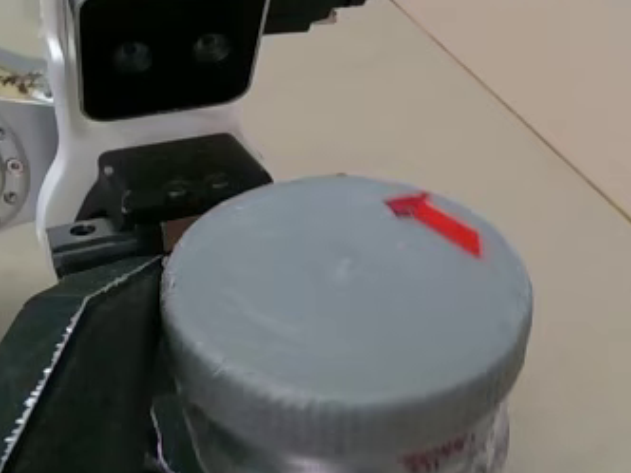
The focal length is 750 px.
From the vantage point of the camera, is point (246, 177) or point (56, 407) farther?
point (246, 177)

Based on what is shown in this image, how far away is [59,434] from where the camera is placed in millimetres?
67

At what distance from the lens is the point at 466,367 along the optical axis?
0.290 feet

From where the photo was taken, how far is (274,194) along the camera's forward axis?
114 millimetres

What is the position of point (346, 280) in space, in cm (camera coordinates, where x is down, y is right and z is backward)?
(0.6, 0.4, -9.9)

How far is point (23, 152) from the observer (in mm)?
261

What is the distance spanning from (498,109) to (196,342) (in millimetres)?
502

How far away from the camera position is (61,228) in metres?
0.179

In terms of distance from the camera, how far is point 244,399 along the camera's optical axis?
0.085 meters

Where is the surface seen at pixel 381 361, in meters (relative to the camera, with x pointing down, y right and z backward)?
(0.014, 0.008, -0.087)

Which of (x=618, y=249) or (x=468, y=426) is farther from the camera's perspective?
(x=618, y=249)

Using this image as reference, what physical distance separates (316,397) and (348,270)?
2.3cm

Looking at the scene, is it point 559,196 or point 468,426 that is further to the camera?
point 559,196

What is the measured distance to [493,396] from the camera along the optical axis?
0.299 feet

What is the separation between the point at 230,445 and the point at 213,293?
1.9 centimetres

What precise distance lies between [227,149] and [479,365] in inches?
4.81

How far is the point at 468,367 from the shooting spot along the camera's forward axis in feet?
0.290
